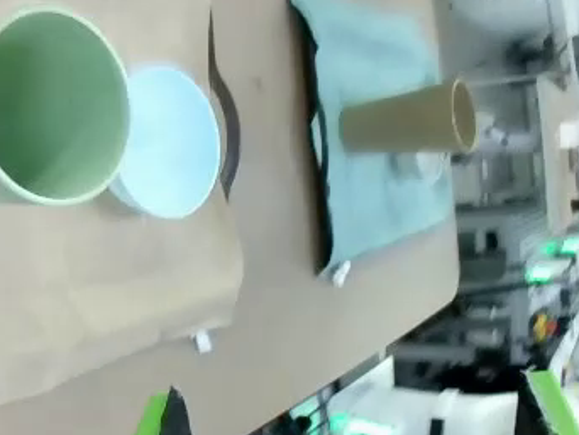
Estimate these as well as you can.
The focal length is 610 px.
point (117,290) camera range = 45.7 centimetres
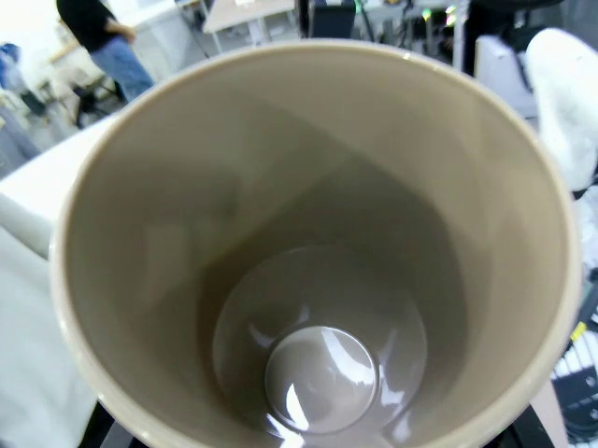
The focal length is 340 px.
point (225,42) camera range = 293.2 centimetres
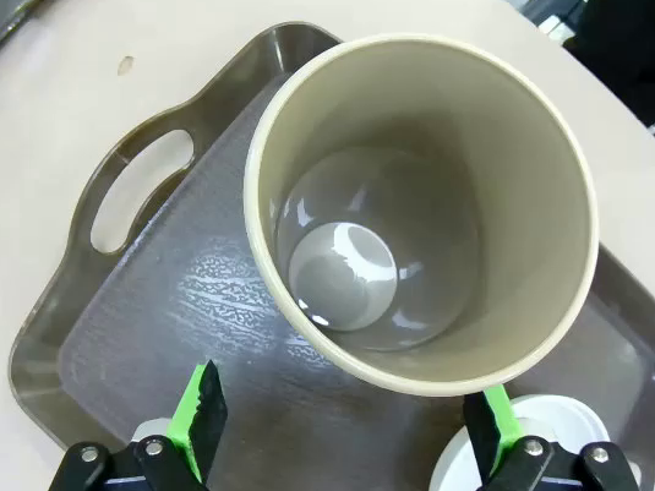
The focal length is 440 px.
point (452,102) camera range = 12.4 centimetres
